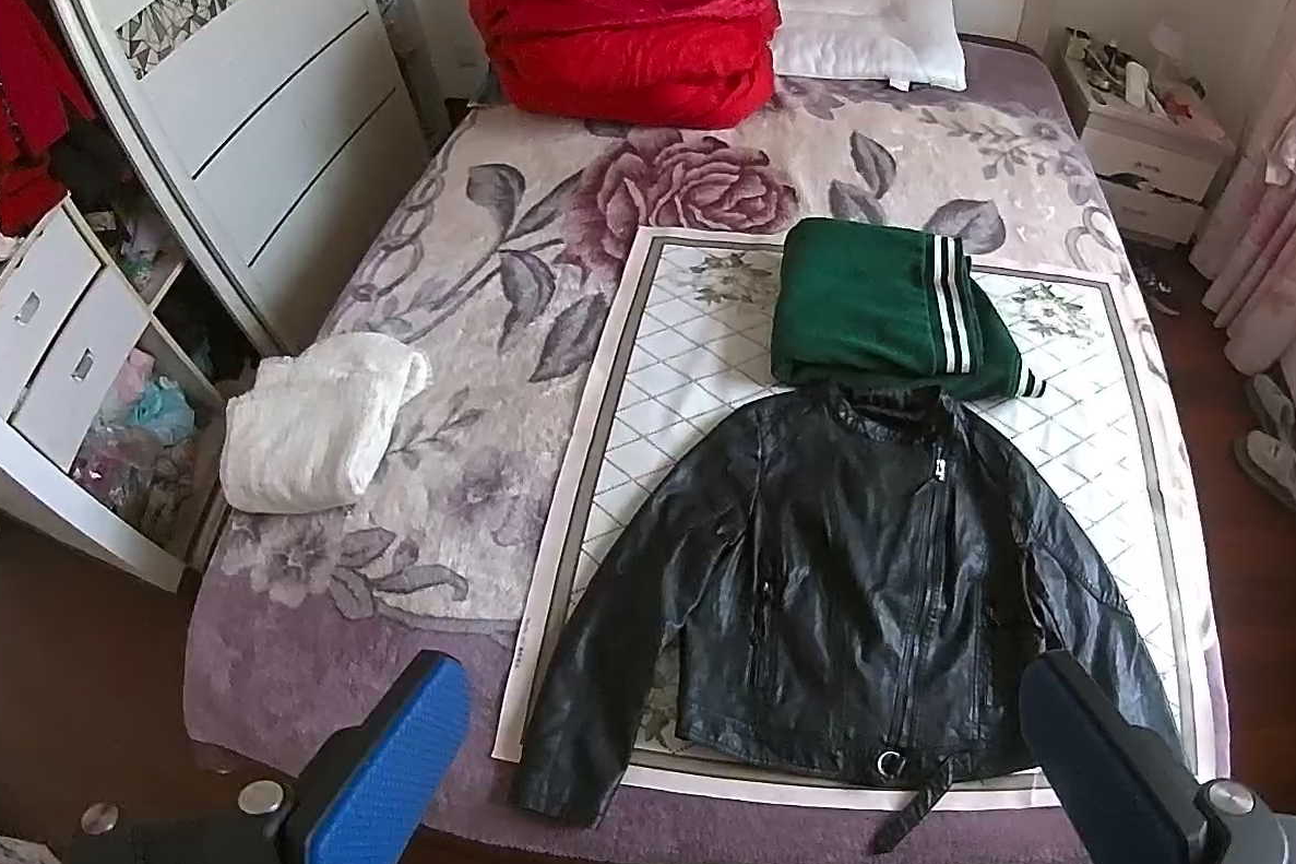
To tow the folded white garment at (321, 422) toward the nearer side edge of the picture, do you pull it left?
=> yes
Suppose a camera move to centre the folded white garment at (321, 422) is too small. Which side of centre will the folded white garment at (321, 422) still be on, right or left?
=> left
I want a half-size crop that includes the part of the white pillow at (871, 35). Which half do I discard, left or right?
=> left
